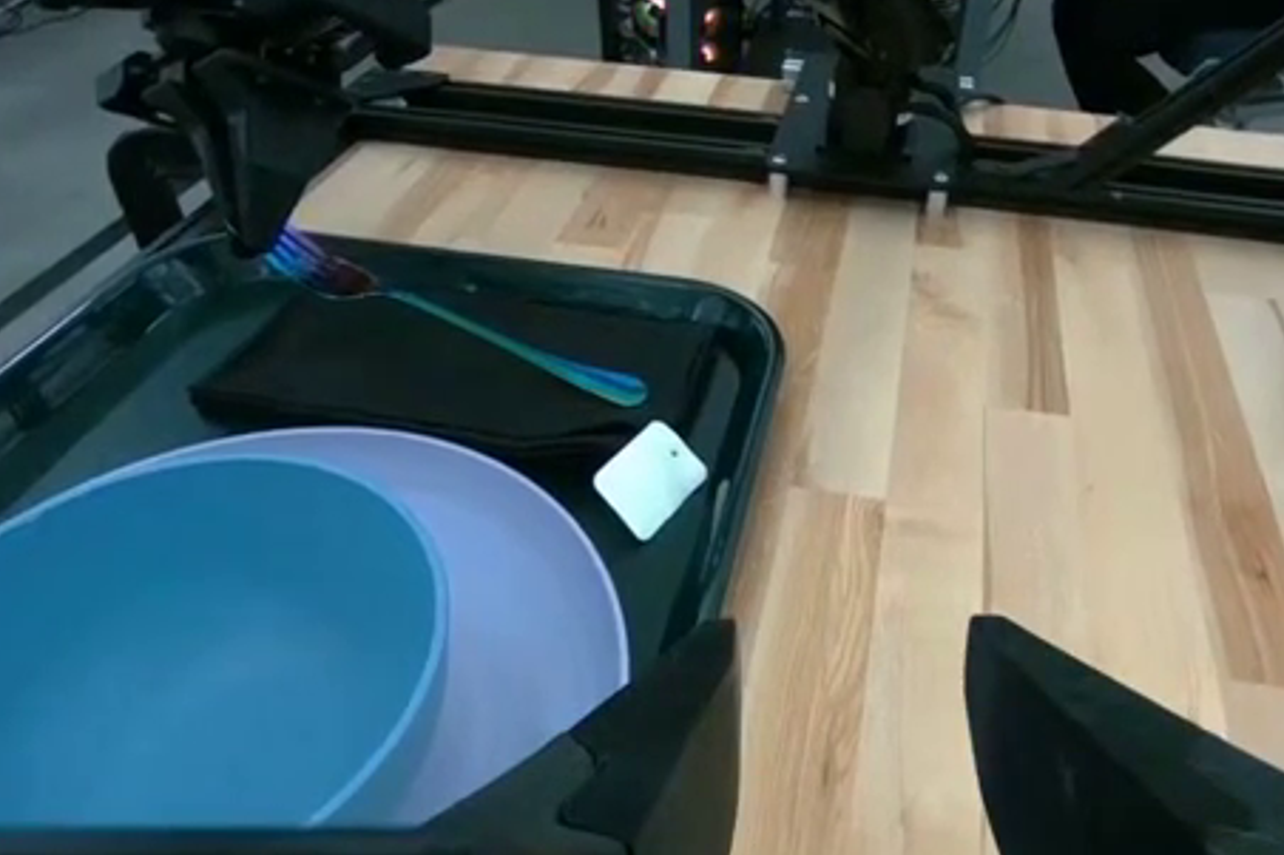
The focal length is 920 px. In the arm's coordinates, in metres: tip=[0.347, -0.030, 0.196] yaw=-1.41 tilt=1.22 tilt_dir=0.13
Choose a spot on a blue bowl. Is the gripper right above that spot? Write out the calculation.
Blue bowl: at (157, 663)
Where the gripper would land: below the picture
Gap right in the picture ≈ -0.204 m
Gap up in the picture ≈ 0.124 m
Picture right, in the arm's axes = (cos(yaw), sin(yaw)) = (cos(-1.41), sin(-1.41)) = (0.160, -0.987)
Picture up, in the arm's axes = (-sin(yaw), cos(yaw)) = (0.987, 0.160)
Move = gap right · picture right + gap up · picture up = -0.204 · (0.160, -0.987) + 0.124 · (0.987, 0.160) = (0.090, 0.221) m
New position = tip + move = (0.347, -0.030) + (0.090, 0.221) = (0.437, 0.191) m
Distance to move = √(0.090² + 0.221²) = 0.239 m
Lined up (within 0.02 m)? 0.239 ≥ 0.02, so no
